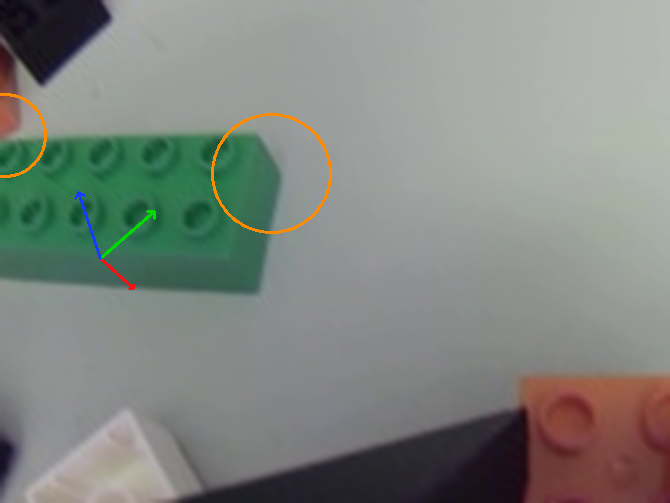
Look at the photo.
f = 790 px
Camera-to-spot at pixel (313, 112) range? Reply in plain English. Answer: It's 20.3 centimeters away.
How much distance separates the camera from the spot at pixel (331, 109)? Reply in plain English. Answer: I'd estimate 20.2 centimeters.
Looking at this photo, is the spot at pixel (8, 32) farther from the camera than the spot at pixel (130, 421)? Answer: yes
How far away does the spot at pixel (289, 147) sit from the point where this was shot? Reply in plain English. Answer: Depth: 20.0 centimeters.
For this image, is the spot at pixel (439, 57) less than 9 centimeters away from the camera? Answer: no
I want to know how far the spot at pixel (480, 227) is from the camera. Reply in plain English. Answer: 17.6 centimeters from the camera.
